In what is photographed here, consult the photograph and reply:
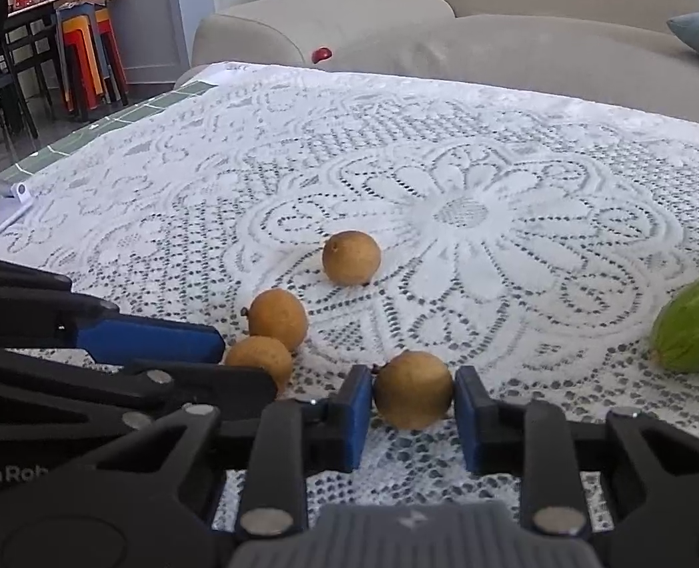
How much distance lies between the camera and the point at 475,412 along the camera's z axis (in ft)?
0.342

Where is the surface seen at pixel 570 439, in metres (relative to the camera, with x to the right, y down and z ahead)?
(0.038, 0.028, 0.078)

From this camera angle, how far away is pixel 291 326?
0.193 metres

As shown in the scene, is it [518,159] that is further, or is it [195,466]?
[518,159]

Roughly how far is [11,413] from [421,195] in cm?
26.0

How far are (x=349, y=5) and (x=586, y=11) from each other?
55.6 centimetres

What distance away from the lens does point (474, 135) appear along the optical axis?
1.244 ft

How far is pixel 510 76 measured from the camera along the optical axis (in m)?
0.540

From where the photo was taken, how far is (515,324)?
20.2 centimetres

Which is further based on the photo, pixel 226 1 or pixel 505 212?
pixel 226 1

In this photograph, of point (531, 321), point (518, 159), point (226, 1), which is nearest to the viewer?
point (531, 321)

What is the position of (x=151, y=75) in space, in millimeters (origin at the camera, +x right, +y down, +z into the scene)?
(-1096, -1091, 2371)

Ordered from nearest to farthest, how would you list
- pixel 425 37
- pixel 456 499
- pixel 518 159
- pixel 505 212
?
pixel 456 499, pixel 505 212, pixel 518 159, pixel 425 37

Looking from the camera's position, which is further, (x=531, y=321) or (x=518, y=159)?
(x=518, y=159)

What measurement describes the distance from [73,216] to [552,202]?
0.348m

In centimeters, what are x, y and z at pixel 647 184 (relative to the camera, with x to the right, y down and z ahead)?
(19.9, -6.6, 28.8)

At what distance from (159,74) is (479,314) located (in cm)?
262.2

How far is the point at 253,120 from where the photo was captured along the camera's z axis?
477 mm

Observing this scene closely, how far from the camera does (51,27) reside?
7.721ft

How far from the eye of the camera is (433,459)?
0.513 feet

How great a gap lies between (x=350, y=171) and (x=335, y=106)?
0.555 feet

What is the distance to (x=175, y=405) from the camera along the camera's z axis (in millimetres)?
126

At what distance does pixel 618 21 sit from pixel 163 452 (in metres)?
1.219
